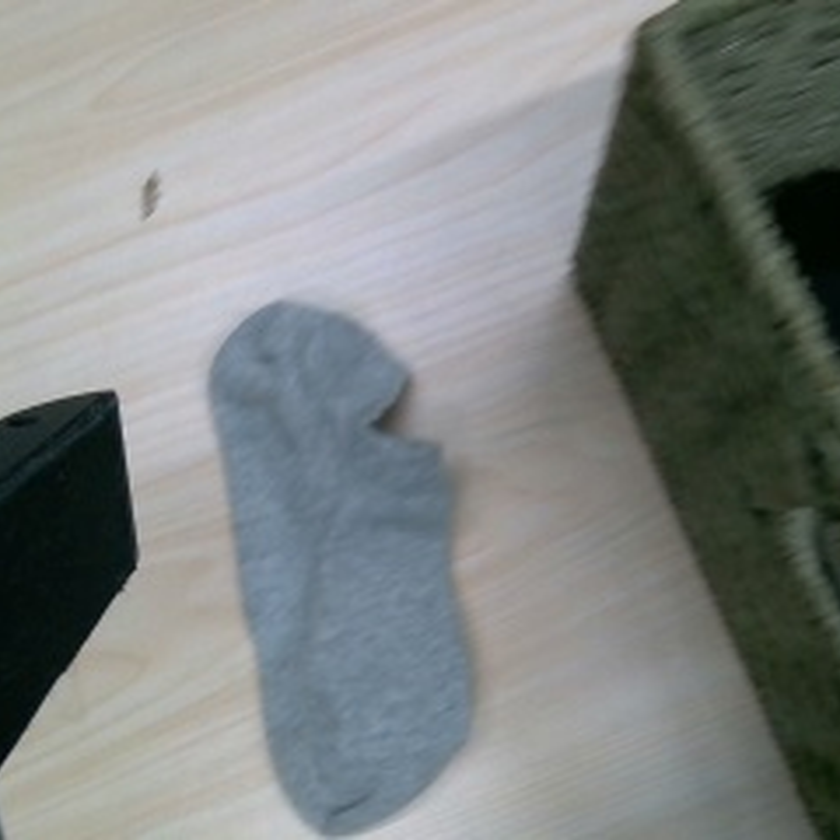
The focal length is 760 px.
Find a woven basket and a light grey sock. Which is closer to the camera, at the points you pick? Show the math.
Woven basket: at (778, 89), depth ≈ 17.3 cm
Light grey sock: at (341, 491), depth ≈ 24.0 cm
Comparison: 17.3 < 24.0
Closer to the camera: woven basket
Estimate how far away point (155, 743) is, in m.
0.236
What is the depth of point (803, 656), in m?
0.180
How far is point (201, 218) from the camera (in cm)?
25.6
